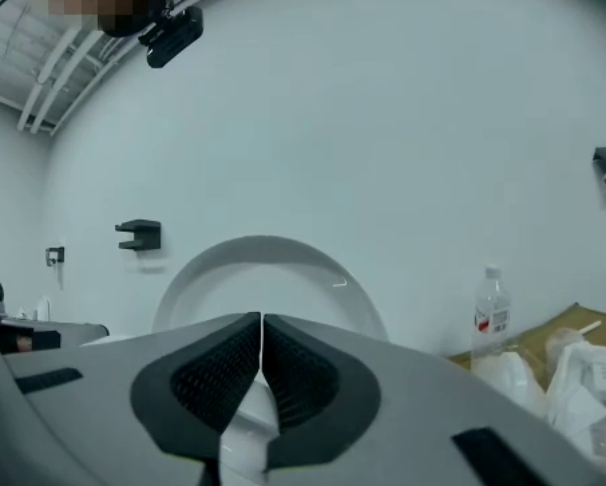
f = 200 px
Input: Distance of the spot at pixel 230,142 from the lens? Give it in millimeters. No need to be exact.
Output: Judging by eye, the spot at pixel 230,142 is 562 mm from the camera.
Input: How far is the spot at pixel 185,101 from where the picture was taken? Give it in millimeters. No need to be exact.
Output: Relative to the camera, the spot at pixel 185,101 sits at a depth of 618 mm.
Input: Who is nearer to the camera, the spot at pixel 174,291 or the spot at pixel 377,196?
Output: Between the spot at pixel 174,291 and the spot at pixel 377,196, the lens is nearest to the spot at pixel 174,291.
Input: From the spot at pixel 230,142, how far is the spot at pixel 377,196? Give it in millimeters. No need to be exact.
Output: Going straight from the spot at pixel 230,142 to the spot at pixel 377,196 covers 464 mm.
